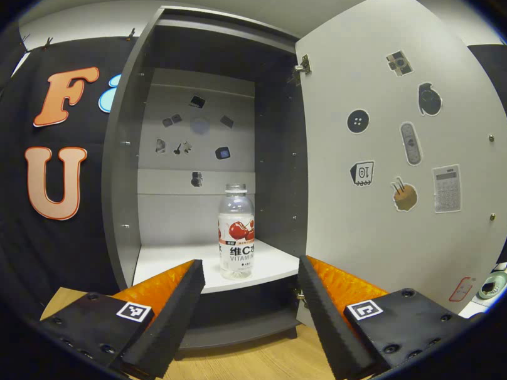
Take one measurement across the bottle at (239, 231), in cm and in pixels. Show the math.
Physical size ≈ 6.6 cm
Opposite edges: (218, 231), (254, 231)
Size in the image = 254 − 218 = 36 px
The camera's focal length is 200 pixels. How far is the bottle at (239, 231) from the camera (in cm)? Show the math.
Distance = focal length × physical size ÷ size in the image = 200 × 6.6 ÷ 36 = 36.7 cm
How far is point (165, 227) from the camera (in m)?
0.518
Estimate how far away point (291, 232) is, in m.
0.427
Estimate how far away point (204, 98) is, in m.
0.600
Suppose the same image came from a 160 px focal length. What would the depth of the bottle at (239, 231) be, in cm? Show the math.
Distance = focal length × physical size ÷ size in the image = 160 × 6.6 ÷ 36 = 29.3 cm
